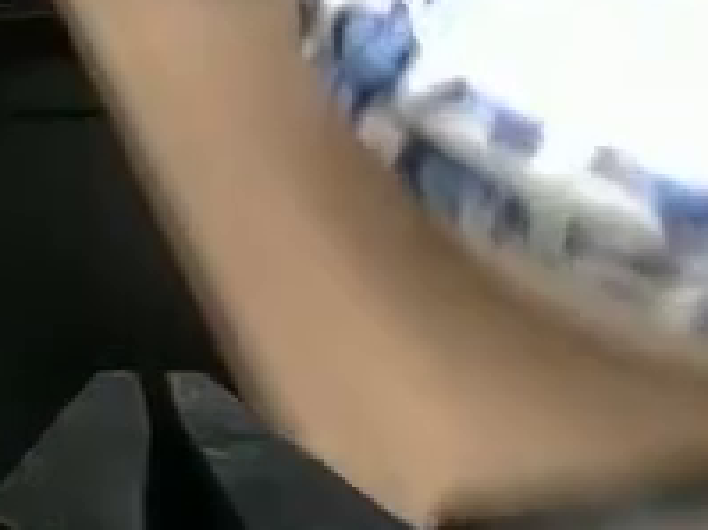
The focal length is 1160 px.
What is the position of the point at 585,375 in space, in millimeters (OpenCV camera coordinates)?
(42, 21, 238)

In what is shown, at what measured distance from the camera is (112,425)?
0.297 feet

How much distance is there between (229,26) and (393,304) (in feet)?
0.406

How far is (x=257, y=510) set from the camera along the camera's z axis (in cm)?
7.8

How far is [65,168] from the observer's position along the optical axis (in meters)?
0.514

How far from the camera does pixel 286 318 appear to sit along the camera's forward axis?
23.8cm

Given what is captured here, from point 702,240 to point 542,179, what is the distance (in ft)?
0.080

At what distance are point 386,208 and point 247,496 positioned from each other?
19.5 centimetres

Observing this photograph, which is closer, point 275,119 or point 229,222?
point 229,222

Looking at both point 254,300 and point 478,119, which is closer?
point 478,119

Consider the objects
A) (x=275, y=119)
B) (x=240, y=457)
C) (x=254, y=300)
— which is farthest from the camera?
(x=275, y=119)

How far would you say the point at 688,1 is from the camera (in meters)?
0.331

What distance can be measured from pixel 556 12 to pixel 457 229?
12.5cm

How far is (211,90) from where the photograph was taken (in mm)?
305

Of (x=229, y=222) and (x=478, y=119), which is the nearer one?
(x=478, y=119)

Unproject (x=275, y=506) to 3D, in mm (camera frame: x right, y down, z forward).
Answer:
(-5, 16, 79)

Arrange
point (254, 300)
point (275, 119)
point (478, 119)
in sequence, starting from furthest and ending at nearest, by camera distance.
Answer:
point (275, 119) > point (254, 300) > point (478, 119)

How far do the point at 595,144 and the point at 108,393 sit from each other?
0.381 feet

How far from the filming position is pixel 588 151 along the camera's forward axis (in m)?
0.195

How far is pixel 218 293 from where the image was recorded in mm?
244

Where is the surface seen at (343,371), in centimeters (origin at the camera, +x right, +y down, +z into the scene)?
(-0.3, 2.0, 22.8)

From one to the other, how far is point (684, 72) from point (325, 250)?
0.116 metres

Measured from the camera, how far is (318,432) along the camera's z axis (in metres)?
0.214
